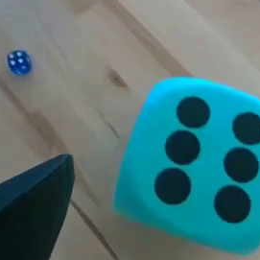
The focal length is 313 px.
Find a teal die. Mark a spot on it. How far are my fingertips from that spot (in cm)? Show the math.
Where the fingertips would meet: at (194, 171), depth ≈ 10.9 cm
Teal die: at (201, 164), depth ≈ 14.9 cm
Ahead = object depth − fingertip depth = 14.9 − 10.9 = 4.0 cm
Right of the fingertips ≈ 0.7 cm
Down from the fingertips ≈ 0.4 cm
Total distance = √(ahead² + right² + down²) = √(4.0² + 0.7² + 0.4²) = 4.1 cm
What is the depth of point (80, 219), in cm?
21.6
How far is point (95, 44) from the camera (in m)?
0.26
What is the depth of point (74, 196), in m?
0.22
